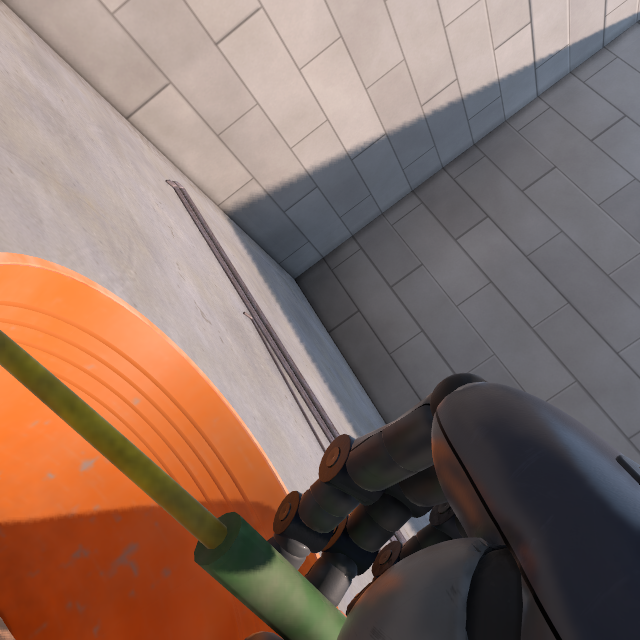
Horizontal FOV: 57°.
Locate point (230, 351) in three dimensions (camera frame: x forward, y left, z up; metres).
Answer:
(1.360, 0.209, -0.074)

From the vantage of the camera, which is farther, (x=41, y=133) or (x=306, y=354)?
(x=306, y=354)

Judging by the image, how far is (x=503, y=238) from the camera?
112.07 inches

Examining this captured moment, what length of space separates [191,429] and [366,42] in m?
2.21

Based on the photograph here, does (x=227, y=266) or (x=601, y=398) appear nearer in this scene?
(x=227, y=266)

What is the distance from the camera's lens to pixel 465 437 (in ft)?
0.38

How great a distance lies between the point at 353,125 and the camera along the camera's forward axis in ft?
8.43

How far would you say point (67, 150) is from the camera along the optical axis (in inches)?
49.81

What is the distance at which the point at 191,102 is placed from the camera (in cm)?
210.0

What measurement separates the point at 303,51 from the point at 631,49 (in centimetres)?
183.3

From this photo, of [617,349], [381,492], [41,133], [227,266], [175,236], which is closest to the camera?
[381,492]

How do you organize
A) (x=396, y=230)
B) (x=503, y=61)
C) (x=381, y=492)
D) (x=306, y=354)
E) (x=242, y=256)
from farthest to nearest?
(x=396, y=230) → (x=503, y=61) → (x=242, y=256) → (x=306, y=354) → (x=381, y=492)

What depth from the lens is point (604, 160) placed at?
9.138ft

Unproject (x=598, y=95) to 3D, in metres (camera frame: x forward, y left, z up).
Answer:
(2.912, -1.391, 1.122)

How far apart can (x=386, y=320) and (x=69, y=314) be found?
264.4 cm

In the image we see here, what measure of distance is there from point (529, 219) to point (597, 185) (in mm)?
339

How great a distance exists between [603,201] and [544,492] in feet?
9.78

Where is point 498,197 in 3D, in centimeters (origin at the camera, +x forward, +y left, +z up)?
(293.1, -89.8, 61.6)

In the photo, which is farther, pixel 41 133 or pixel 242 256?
pixel 242 256

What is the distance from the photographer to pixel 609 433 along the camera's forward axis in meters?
2.38

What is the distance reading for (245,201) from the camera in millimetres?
2604

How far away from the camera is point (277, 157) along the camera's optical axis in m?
2.50

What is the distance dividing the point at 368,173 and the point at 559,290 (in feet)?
3.46
